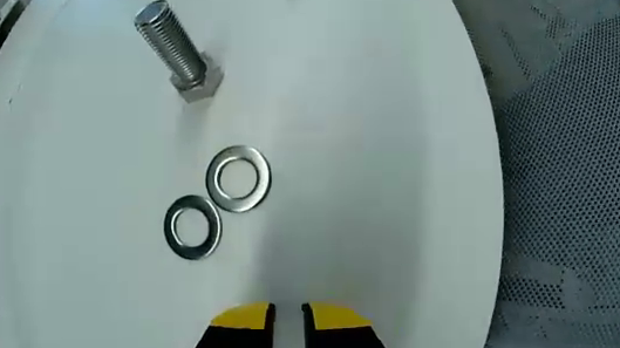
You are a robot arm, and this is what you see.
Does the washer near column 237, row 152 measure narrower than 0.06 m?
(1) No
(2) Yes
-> (2)
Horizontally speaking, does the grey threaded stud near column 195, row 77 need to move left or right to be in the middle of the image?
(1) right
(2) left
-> (1)
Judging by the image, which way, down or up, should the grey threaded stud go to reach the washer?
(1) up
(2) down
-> (2)
